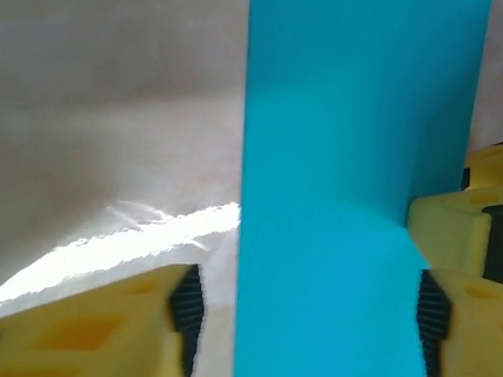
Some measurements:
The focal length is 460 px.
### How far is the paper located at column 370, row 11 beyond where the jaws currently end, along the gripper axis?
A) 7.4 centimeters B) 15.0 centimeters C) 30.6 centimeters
A

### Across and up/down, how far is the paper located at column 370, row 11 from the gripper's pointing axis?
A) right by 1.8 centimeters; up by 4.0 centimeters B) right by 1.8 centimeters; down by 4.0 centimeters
A

